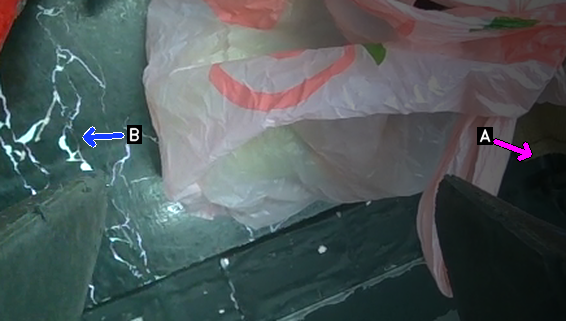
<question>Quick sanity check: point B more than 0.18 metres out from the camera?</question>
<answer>yes</answer>
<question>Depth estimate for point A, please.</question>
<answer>Depth: 0.485 metres.</answer>
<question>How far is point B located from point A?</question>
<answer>They're about 0.363 metres apart.</answer>
